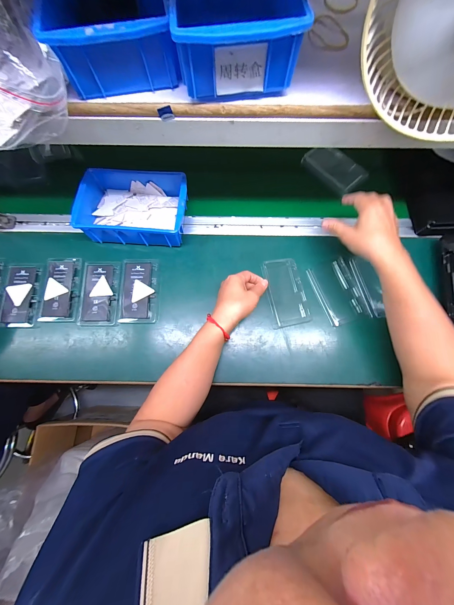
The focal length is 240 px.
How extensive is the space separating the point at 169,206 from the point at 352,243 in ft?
1.154

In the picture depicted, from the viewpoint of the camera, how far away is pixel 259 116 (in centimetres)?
29.6

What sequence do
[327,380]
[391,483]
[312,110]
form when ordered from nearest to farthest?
[391,483] < [312,110] < [327,380]

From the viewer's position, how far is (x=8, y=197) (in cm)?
48.9

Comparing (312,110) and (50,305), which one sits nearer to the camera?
(312,110)

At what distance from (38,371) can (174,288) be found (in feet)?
0.961

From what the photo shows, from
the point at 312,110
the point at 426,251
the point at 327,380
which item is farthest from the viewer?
the point at 426,251

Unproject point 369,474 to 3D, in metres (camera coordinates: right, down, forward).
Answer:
(0.116, 0.140, 0.192)

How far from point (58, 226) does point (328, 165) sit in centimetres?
59.2

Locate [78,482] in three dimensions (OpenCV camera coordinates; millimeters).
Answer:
(-170, 206, 271)

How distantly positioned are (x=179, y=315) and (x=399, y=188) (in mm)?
548

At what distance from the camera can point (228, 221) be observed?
19.91 inches

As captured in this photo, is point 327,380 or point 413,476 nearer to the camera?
point 413,476

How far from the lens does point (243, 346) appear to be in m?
0.445

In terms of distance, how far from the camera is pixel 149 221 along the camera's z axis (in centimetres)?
46.8

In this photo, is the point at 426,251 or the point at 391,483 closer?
the point at 391,483

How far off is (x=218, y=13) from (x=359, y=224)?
35.8cm

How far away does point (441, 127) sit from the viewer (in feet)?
0.877

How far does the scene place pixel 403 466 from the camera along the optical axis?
0.760ft

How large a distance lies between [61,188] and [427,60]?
0.648 metres

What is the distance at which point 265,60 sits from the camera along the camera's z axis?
0.808ft

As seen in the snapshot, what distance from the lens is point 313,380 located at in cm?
43.1

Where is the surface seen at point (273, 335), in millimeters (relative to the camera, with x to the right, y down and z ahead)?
(89, 63, 451)
